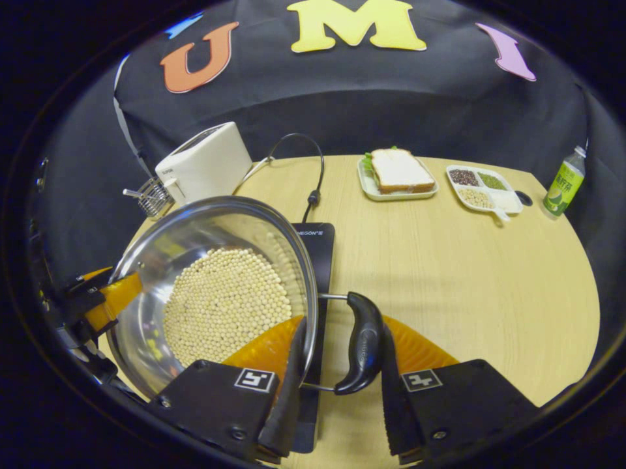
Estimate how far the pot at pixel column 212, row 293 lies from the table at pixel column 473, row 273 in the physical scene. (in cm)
35.1 centimetres

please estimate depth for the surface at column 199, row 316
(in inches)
8.2 inches

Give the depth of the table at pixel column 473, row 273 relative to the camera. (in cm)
23.3 centimetres

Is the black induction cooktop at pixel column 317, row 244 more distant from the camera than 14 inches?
nope

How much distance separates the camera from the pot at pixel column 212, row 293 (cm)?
22.5 centimetres

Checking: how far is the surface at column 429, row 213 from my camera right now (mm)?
328 millimetres

